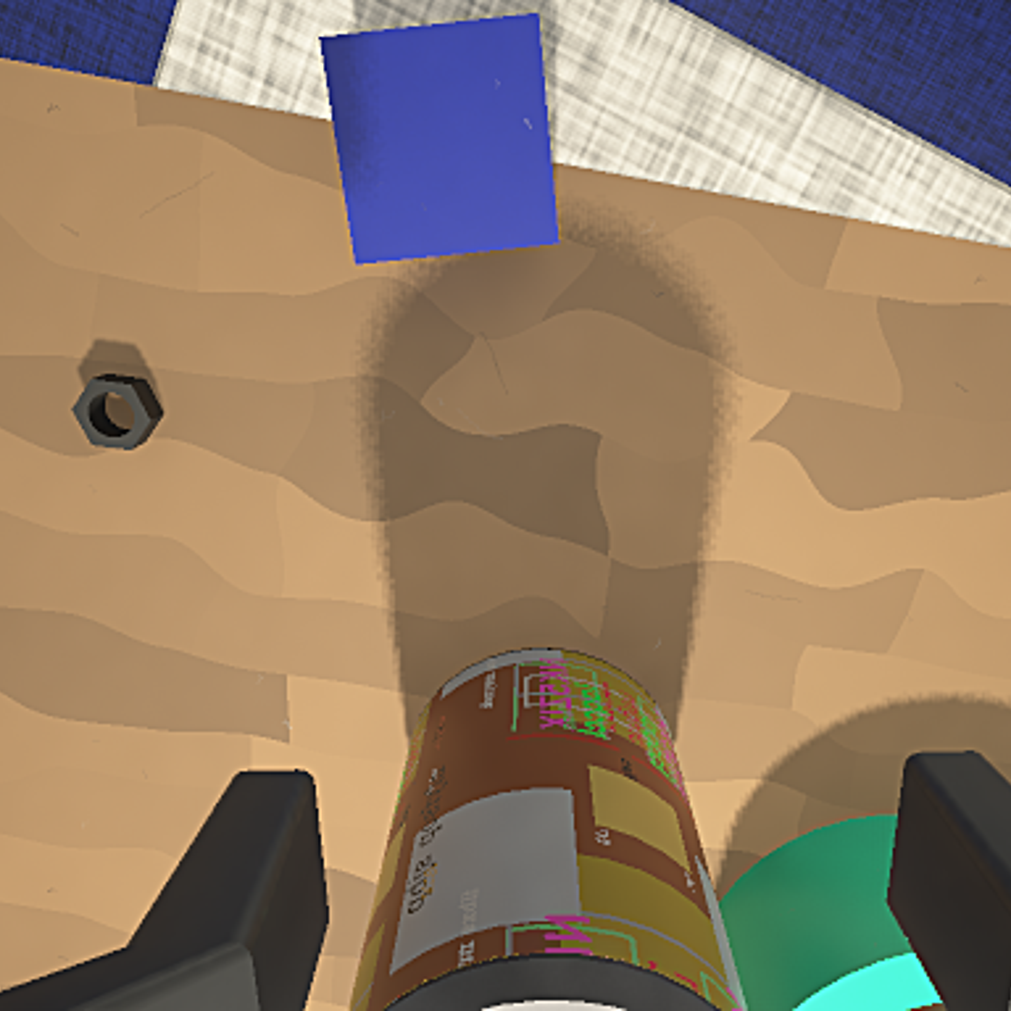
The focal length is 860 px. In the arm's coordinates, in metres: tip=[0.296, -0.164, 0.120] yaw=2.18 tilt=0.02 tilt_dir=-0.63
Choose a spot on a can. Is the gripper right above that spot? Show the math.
Can: pixel (543, 854)
Where the gripper would land: (568, 521)
Offset right in the picture ~ -0.008 m
Offset up in the picture ~ -0.034 m
Picture right, in the arm's axes = (cos(yaw), sin(yaw)) = (cos(2.18), sin(2.18)) = (-0.572, 0.820)
Picture up, in the arm's axes = (-sin(yaw), cos(yaw)) = (-0.820, -0.572)
Move = offset right * picture right + offset up * picture up = -0.008 * (-0.572, 0.820) + (-0.034) * (-0.820, -0.572) = (0.032, 0.013) m
Goal = tip + move = (0.296, -0.164) + (0.032, 0.013) = (0.328, -0.151) m
Length of the move = sqrt(0.032**2 + 0.013**2) = 0.035 m
Lined up (within 0.02 m)? 0.035 >= 0.02, so no
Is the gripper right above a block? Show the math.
Block: pixel (443, 138)
Where the gripper would land: (568, 521)
Offset right in the picture ~ -0.024 m
Offset up in the picture ~ 0.088 m
Picture right, in the arm's axes = (cos(yaw), sin(yaw)) = (cos(2.18), sin(2.18)) = (-0.572, 0.820)
Picture up, in the arm's axes = (-sin(yaw), cos(yaw)) = (-0.820, -0.572)
Move = offset right * picture right + offset up * picture up = -0.024 * (-0.572, 0.820) + 0.088 * (-0.820, -0.572) = (-0.058, -0.070) m
Goal = tip + move = (0.296, -0.164) + (-0.058, -0.070) = (0.238, -0.234) m
Length of the move = sqrt((-0.058)**2 + (-0.070)**2) = 0.091 m
Lined up (within 0.02 m)? 0.091 >= 0.02, so no
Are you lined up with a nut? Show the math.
Nut: pixel (103, 425)
Where the gripper would land: (568, 521)
Offset right in the picture ~ -0.113 m
Offset up in the picture ~ 0.029 m
Picture right, in the arm's axes = (cos(yaw), sin(yaw)) = (cos(2.18), sin(2.18)) = (-0.572, 0.820)
Picture up, in the arm's axes = (-sin(yaw), cos(yaw)) = (-0.820, -0.572)
Move = offset right * picture right + offset up * picture up = -0.113 * (-0.572, 0.820) + 0.029 * (-0.820, -0.572) = (0.041, -0.109) m
Goal = tip + move = (0.296, -0.164) + (0.041, -0.109) = (0.337, -0.273) m
Length of the move = sqrt(0.041**2 + (-0.109)**2) = 0.116 m
Lined up (within 0.02 m)? 0.116 >= 0.02, so no
